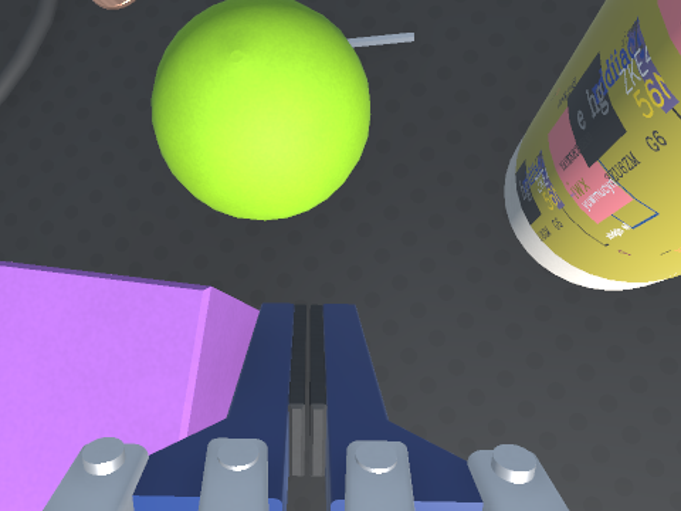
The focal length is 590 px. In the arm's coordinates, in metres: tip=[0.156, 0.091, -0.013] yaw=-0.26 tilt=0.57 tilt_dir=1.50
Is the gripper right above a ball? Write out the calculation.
Ball: at (260, 108)
Spot straight below the gripper: (333, 346)
Error right in the image ≈ -0.012 m
Error up in the image ≈ 0.049 m
Image right, in the arm's axes = (cos(yaw), sin(yaw)) = (cos(-0.26), sin(-0.26)) = (0.966, -0.257)
Image up, in the arm's axes = (-sin(yaw), cos(yaw)) = (0.257, 0.966)
Move = error right * image right + error up * image up = -0.012 * (0.966, -0.257) + 0.049 * (0.257, 0.966) = (0.001, 0.050) m
Goal = tip + move = (0.156, 0.091) + (0.001, 0.050) = (0.157, 0.141) m
Distance to move = sqrt(0.001^2 + 0.050^2) = 0.050 m
Lined up (within 0.02 m)? 0.050 >= 0.02, so no
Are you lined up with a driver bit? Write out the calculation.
Driver bit: at (382, 40)
Spot straight below the gripper: (333, 346)
Error right in the image ≈ 0.015 m
Error up in the image ≈ 0.094 m
Image right, in the arm's axes = (cos(yaw), sin(yaw)) = (cos(-0.26), sin(-0.26)) = (0.966, -0.257)
Image up, in the arm's axes = (-sin(yaw), cos(yaw)) = (0.257, 0.966)
Move = error right * image right + error up * image up = 0.015 * (0.966, -0.257) + 0.094 * (0.257, 0.966) = (0.039, 0.087) m
Goal = tip + move = (0.156, 0.091) + (0.039, 0.087) = (0.195, 0.178) m
Distance to move = sqrt(0.039^2 + 0.087^2) = 0.095 m
Lined up (within 0.02 m)? 0.095 >= 0.02, so no
